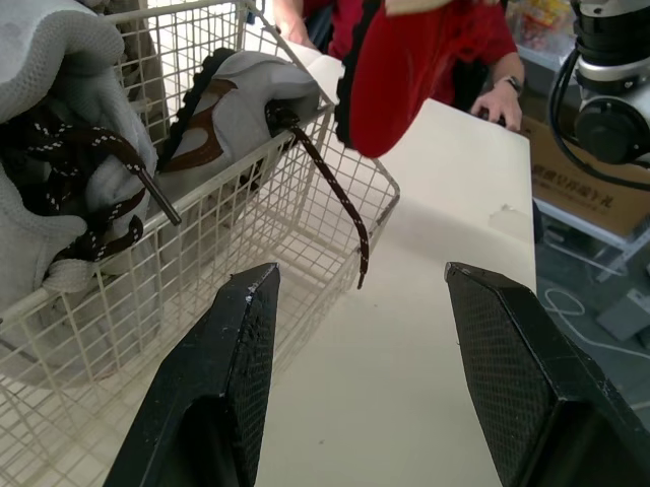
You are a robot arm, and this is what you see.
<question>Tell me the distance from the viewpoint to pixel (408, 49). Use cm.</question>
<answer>Approximately 16.3 cm.</answer>
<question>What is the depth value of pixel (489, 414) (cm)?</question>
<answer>Approximately 7.6 cm.</answer>
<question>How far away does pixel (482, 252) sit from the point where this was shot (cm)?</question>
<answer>Approximately 42.9 cm.</answer>
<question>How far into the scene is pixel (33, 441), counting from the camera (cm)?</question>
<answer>Approximately 20.6 cm.</answer>
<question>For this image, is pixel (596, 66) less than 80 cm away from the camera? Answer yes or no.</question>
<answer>Yes.</answer>
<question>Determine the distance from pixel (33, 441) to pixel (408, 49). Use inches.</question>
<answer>Approximately 10.4 in.</answer>
